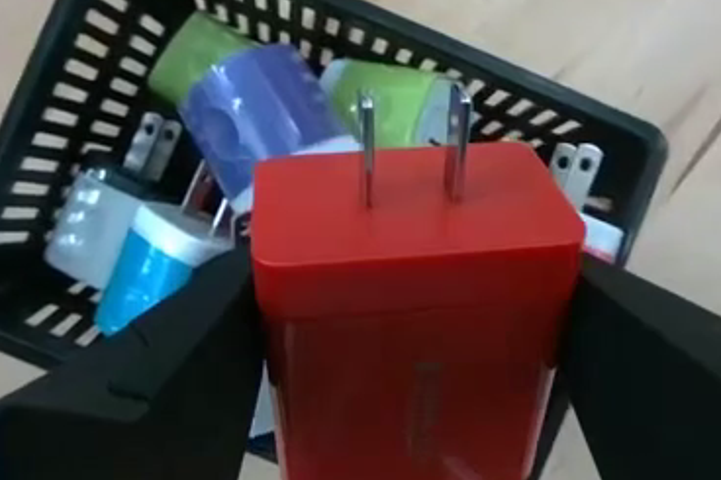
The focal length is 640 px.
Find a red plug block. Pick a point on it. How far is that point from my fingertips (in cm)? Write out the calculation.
Where the fingertips would meet: at (413, 268), depth ≈ 11.0 cm
Red plug block: at (416, 277), depth ≈ 8.2 cm
Forward = object depth − fingertip depth = 8.2 − 11.0 = -2.8 cm
Right of the fingertips ≈ -0.2 cm
Down from the fingertips ≈ -0.4 cm
Straight-line distance = √(forward² + right² + down²) = √((-2.8)² + (-0.2)² + (-0.4)²) = 2.8 cm
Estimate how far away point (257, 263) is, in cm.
8.1
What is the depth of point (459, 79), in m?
0.162
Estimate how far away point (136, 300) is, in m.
0.156
